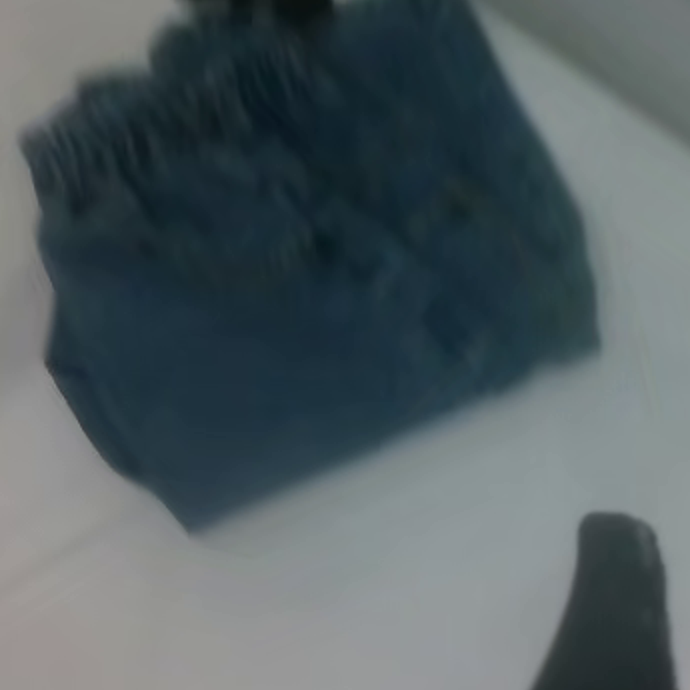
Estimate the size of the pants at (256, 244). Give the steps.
True size ≈ 28.8 cm
Edge pixels: (50, 337), (530, 122)
Apparent size = sqrt((530 - 50)^2 + (337 - 122)^2) = 526 px
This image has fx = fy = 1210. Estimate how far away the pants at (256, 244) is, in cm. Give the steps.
Depth = focal length * true size / apparent size = 1210 * 28.8 / 526 = 66.3 cm
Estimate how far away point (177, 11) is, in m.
0.750
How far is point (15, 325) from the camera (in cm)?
65.7
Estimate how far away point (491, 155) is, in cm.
69.3
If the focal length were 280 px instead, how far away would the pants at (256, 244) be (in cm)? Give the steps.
Depth = focal length * true size / apparent size = 280 * 28.8 / 526 = 15.3 cm
